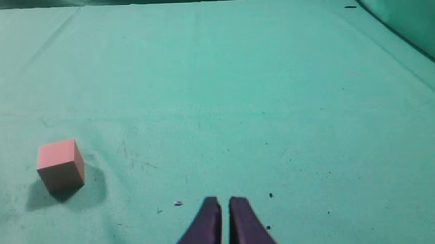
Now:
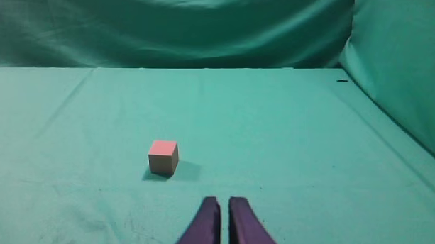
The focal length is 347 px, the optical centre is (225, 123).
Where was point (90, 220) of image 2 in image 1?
[80, 149]
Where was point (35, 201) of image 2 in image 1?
[20, 134]
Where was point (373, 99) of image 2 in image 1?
[384, 22]
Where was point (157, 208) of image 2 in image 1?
[152, 135]
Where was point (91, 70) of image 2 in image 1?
[78, 9]
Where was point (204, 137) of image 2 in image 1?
[200, 68]
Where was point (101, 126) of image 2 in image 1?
[89, 61]
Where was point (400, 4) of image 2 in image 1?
out of view
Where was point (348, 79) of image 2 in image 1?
[356, 5]
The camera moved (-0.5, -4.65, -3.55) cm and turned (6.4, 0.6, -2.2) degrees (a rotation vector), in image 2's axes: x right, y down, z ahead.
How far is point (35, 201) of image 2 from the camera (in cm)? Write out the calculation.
In image 1: (20, 134)
Lens distortion: small
Corrected for the turn = (20, 134) rotated by (-6.4, -0.6, 2.2) degrees = (12, 165)
Shift in y = 165 - 201 = -36 px
Pixels from centre = 165 - 123 = 42 px
Depth = (focal length · move down - pixels from centre · move ahead) / shift = (347 · (-4.65) - 42 · (-3.55)) / (-36) = (-1613.55 - (-149.1)) / (-36) = -1464.45 / (-36) = 40.7 cm
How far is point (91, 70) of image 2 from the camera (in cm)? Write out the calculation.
In image 1: (78, 9)
Lens distortion: small
Corrected for the turn = (78, 9) rotated by (-6.4, -0.6, 2.2) degrees = (82, 45)
Shift in y = 45 - 70 = -25 px
Pixels from centre = 45 - 123 = -78 px
Depth = (focal length · move down - pixels from centre · move ahead) / shift = (347 · (-4.65) - (-78) · (-3.55)) / (-25) = (-1613.55 - 276.9) / (-25) = -1890.45 / (-25) = 75.6 cm
